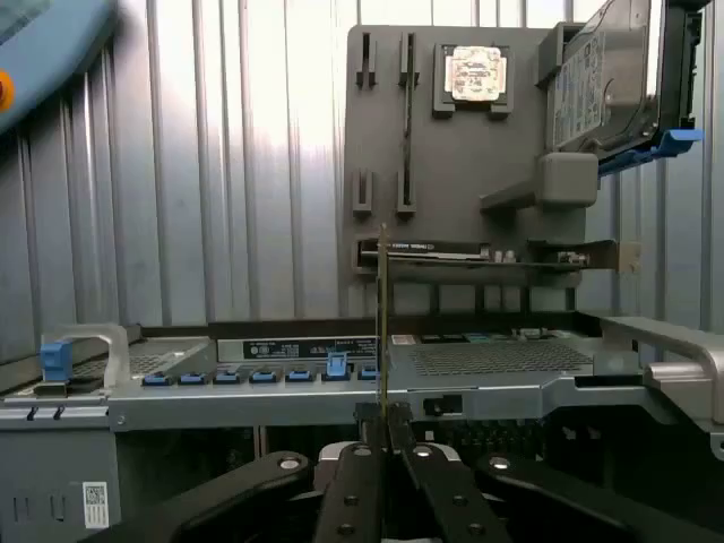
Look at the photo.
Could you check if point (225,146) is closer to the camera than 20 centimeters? No.
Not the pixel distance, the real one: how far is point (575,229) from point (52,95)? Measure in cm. I'd say 44.9 centimeters.
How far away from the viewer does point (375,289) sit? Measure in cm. 38.4 centimeters or so.
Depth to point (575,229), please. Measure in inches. The depth is 12.8 inches.
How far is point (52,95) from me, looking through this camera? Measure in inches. It's about 15.2 inches away.
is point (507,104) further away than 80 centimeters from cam No.
